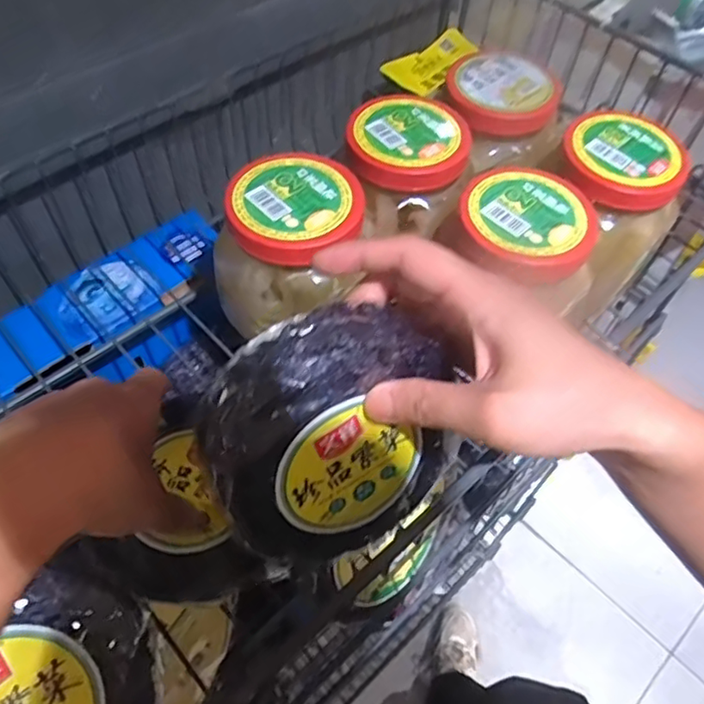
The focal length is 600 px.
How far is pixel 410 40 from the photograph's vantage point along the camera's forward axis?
2.383 feet

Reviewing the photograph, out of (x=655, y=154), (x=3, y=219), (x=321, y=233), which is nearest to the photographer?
(x=321, y=233)

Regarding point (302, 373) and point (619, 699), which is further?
point (619, 699)

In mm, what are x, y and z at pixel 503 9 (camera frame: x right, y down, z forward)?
(167, -376, 663)

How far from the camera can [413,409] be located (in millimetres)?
286

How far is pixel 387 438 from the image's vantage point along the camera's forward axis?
31.7cm

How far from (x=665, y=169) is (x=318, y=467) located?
0.316 meters

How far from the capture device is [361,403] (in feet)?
0.989

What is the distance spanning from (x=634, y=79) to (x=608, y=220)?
284 millimetres

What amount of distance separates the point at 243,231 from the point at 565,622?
1.451m

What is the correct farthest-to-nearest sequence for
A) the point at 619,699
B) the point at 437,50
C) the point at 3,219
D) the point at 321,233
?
the point at 619,699, the point at 437,50, the point at 3,219, the point at 321,233

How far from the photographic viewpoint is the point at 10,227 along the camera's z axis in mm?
530

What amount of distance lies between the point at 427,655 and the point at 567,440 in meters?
1.323

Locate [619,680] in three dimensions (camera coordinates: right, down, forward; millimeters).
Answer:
(621, 763, 1400)

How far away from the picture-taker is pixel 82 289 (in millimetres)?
546

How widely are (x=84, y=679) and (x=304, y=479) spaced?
0.450 feet

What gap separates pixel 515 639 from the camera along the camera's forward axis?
1.447 meters

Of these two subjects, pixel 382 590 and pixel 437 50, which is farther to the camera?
pixel 437 50

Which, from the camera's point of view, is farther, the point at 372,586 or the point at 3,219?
the point at 372,586

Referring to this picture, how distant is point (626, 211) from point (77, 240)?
486mm

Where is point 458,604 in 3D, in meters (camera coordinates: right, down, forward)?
(0.257, 0.611, 1.458)

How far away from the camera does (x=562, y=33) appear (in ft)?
2.074

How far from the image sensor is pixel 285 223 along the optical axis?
1.213 feet
